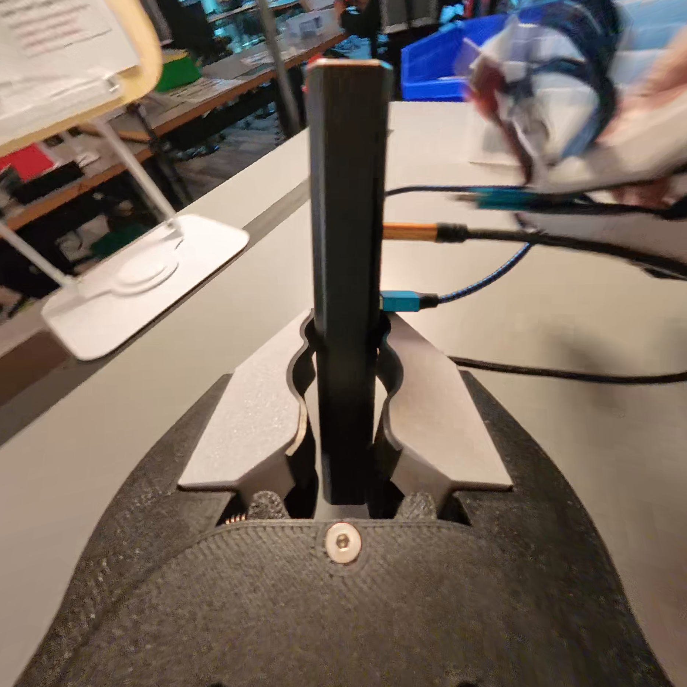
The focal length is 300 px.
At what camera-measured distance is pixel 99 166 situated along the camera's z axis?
47.84 inches

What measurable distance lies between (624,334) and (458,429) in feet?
0.75

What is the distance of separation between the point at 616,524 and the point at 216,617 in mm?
204

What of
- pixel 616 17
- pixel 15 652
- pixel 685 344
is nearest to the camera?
pixel 616 17

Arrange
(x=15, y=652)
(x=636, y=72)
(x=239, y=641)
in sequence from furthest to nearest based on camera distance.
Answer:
(x=636, y=72) > (x=15, y=652) > (x=239, y=641)

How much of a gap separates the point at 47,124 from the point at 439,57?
763 millimetres

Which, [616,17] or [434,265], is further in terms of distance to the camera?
[434,265]

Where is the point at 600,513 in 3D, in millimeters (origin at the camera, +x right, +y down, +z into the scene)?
(137, 91, 160)

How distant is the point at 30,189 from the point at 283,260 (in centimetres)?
138.8

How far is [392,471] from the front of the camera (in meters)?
0.07

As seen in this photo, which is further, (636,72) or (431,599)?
(636,72)

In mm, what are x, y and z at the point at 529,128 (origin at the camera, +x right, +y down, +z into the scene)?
(61, -70, 97)

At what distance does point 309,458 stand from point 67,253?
2.44m

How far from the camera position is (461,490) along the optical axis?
6.3 cm

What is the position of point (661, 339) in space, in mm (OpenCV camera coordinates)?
(225, -3, 211)

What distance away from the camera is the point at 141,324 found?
30.8 centimetres

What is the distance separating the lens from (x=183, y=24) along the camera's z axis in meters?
2.56

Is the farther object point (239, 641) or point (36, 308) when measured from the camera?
point (36, 308)

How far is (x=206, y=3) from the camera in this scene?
13.864ft

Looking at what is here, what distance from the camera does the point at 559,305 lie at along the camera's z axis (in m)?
0.24

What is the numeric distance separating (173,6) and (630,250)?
3971 mm

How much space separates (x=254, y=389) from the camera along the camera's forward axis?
0.09 meters

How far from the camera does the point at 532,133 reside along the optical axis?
0.319 ft
